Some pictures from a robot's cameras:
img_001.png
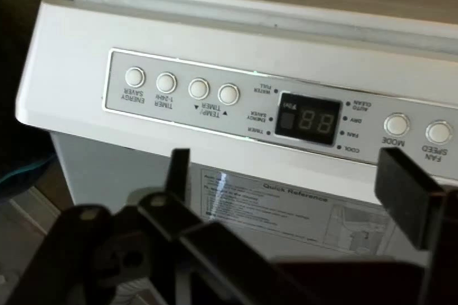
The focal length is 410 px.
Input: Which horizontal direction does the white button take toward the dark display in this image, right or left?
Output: right
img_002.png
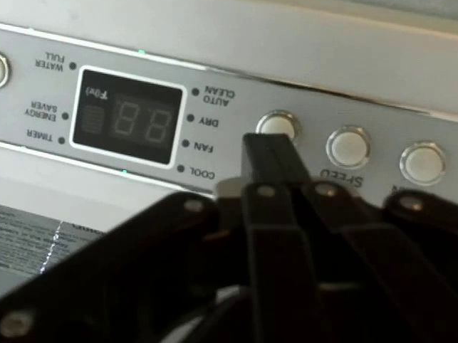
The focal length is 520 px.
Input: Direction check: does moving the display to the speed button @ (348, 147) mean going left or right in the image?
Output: right
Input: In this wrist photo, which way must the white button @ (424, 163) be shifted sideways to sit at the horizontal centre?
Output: left
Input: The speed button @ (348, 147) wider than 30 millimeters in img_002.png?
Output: no
